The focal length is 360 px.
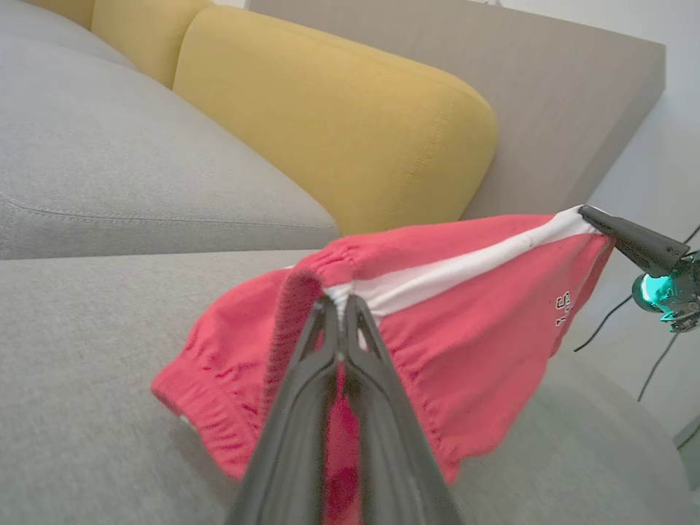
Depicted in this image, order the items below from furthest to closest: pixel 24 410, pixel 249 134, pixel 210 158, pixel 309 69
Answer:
pixel 249 134
pixel 309 69
pixel 210 158
pixel 24 410

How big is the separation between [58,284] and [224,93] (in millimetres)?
1006

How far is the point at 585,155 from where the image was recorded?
774mm

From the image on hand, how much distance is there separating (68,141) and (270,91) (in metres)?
0.572

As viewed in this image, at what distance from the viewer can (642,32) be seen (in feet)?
3.045

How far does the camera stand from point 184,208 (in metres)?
0.480

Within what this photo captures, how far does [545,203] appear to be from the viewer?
0.823m

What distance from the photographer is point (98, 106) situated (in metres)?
0.623

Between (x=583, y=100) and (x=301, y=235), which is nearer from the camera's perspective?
(x=301, y=235)

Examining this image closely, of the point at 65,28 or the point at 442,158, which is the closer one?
the point at 442,158

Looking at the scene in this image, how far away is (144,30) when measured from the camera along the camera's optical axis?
1.404 metres

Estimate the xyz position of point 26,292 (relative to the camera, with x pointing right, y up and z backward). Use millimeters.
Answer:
(-201, -18, -208)

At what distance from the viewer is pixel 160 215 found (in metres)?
0.453

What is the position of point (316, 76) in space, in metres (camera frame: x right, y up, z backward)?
(-0.077, 0.428, -0.834)

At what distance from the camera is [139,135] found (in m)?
0.572

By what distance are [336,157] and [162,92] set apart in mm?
600

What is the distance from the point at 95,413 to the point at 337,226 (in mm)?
659

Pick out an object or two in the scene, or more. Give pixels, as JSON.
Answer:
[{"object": "garment", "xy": [469, 321]}]
